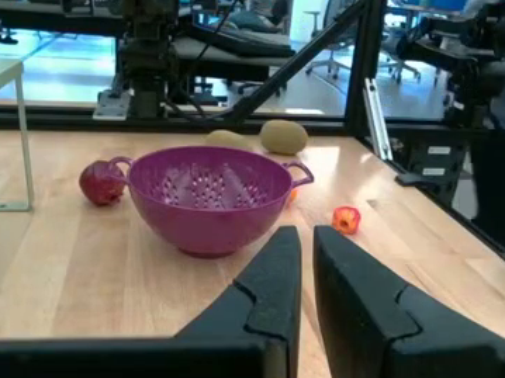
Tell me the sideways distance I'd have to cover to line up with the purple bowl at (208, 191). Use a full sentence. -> Lining my fingers up with the purple bowl at (208, 191) takes a sideways move of 65 mm to the left.
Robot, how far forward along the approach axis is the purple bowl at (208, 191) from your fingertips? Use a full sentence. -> For the fingertips to be even with the purple bowl at (208, 191), the arm must advance 332 mm.
